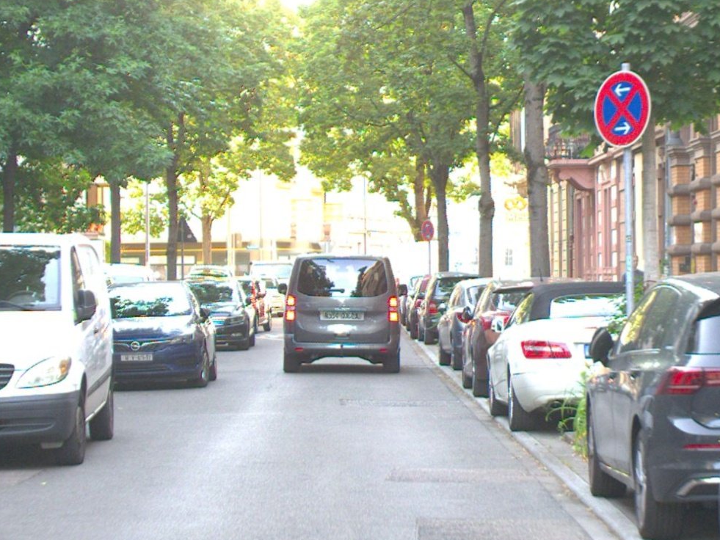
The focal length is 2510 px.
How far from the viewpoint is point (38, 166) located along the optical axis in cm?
3643

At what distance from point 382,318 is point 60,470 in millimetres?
19918

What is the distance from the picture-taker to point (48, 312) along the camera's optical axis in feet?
65.0

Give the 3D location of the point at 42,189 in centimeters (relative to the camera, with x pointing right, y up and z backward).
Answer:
(-475, 119, -3768)

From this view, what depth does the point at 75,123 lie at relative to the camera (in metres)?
34.0

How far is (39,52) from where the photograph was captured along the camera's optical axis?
35110 mm

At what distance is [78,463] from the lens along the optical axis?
19764mm

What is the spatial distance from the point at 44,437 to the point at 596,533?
243 inches

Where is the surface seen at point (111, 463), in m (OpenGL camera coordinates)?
(-1.94, -1.50, -19.73)

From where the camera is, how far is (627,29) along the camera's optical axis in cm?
2087

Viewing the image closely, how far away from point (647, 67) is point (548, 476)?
3451mm

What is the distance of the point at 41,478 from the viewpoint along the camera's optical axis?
60.7 ft

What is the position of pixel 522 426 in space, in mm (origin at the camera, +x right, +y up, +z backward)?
(1618, -1545, -24977)

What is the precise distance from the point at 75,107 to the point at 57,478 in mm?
16890

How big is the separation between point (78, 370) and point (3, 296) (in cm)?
234

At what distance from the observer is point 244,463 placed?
19529 mm

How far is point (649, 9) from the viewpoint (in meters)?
20.3
